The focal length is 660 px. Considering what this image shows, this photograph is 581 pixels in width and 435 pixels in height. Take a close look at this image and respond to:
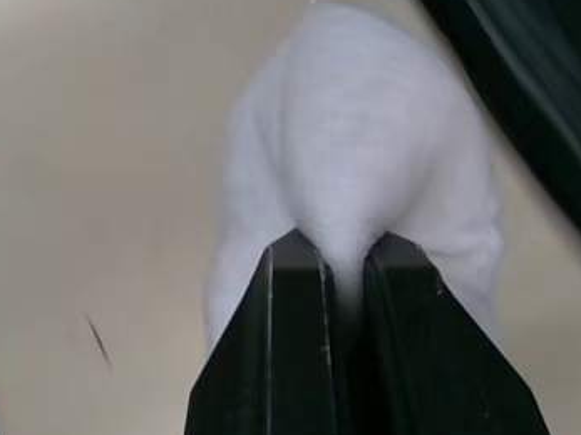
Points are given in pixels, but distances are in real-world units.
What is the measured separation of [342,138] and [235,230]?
0.023 metres

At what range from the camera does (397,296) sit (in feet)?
0.238

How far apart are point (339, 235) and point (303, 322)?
0.051 feet

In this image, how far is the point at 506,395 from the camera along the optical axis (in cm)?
6.5

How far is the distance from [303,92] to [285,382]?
0.156ft

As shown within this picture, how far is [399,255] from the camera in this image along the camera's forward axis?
78mm

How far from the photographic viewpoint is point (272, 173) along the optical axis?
9.5 centimetres

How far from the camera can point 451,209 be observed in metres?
0.101

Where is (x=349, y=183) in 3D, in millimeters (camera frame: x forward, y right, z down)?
(87, 8, -5)

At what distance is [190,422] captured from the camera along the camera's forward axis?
6.4 cm

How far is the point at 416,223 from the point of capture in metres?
0.098

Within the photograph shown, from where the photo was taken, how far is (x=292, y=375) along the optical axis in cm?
6.5

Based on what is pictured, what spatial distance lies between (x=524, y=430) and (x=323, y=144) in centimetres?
4.4

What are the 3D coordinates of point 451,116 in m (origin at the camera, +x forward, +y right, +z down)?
(0.100, 0.024, -0.015)

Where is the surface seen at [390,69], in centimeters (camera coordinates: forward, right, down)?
(9.8, 1.5, -2.2)

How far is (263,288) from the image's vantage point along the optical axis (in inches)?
2.88
